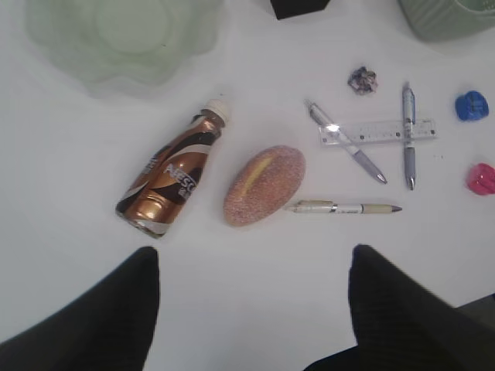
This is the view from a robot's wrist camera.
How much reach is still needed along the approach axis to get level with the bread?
approximately 268 mm

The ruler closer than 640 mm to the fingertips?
yes

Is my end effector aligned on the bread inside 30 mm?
no

